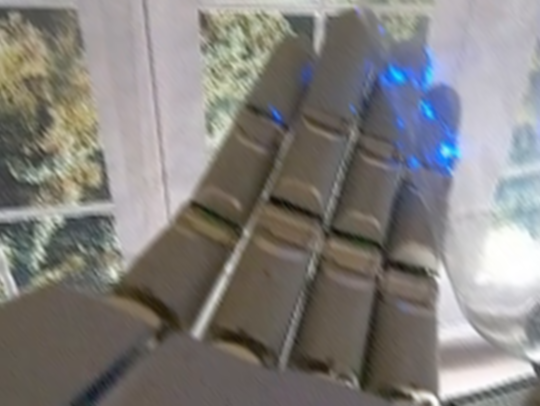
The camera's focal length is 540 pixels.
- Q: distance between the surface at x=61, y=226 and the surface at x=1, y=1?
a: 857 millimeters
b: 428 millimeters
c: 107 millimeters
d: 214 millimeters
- d
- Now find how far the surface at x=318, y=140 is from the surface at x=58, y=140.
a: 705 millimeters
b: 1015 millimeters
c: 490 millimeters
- c
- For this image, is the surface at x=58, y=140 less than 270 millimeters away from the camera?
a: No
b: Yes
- a
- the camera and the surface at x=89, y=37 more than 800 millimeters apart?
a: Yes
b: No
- b
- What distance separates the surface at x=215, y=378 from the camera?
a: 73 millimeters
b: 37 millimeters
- a
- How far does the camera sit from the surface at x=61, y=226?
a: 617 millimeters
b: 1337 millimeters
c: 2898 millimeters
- a
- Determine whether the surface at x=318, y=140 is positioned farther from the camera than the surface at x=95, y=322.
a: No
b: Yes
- b
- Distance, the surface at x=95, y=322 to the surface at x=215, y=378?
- 19 millimeters.
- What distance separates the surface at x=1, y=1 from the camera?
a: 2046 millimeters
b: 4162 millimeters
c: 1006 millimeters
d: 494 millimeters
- d
